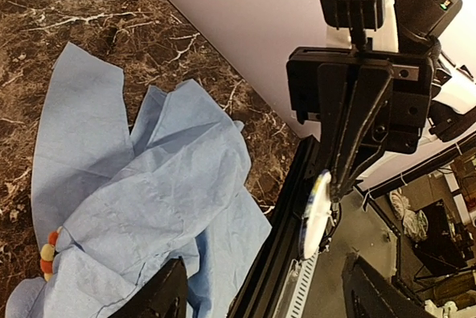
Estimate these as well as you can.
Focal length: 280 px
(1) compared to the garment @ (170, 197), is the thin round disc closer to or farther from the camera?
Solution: closer
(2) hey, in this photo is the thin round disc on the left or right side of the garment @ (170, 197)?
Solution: right
